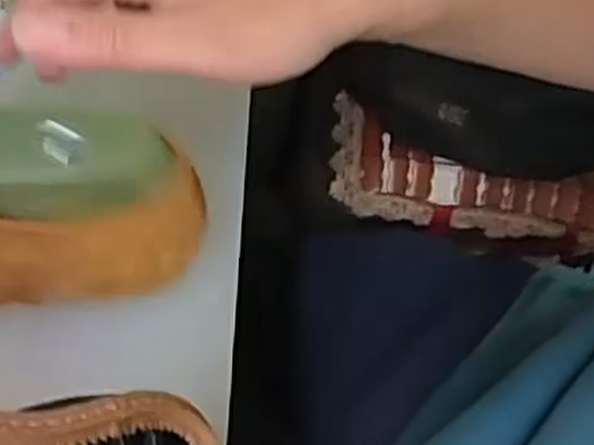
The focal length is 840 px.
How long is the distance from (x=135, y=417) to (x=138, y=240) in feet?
0.24

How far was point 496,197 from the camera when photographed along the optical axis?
0.70 m

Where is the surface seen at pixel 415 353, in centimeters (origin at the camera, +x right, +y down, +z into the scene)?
(7.1, 8.1, 56.1)

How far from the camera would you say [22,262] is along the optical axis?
0.34 metres

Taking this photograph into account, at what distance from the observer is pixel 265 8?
31.1 centimetres

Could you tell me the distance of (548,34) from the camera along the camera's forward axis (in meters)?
0.39

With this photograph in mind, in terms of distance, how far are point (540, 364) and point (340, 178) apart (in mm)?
333

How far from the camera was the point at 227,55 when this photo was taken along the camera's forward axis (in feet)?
1.03

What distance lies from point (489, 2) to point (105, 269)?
0.19m

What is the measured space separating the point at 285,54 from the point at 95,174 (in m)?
0.09

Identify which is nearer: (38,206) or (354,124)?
(38,206)

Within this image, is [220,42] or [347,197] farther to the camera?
[347,197]

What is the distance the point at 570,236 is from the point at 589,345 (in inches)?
14.98

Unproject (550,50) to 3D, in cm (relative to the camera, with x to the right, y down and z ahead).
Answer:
(11.0, -7.7, 39.5)

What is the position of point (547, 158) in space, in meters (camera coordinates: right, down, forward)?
(0.176, -0.048, 0.650)

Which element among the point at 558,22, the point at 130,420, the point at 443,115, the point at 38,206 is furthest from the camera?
the point at 443,115

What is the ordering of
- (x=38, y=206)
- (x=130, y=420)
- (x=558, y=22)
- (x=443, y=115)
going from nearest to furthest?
(x=130, y=420) → (x=38, y=206) → (x=558, y=22) → (x=443, y=115)

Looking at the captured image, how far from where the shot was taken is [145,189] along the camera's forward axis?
1.033ft

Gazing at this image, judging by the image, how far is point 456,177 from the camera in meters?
0.70

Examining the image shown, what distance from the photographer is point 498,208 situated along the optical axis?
27.79 inches

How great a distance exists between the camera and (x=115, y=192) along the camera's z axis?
0.31 m

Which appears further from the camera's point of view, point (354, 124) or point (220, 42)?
point (354, 124)

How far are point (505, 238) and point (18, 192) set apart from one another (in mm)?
500
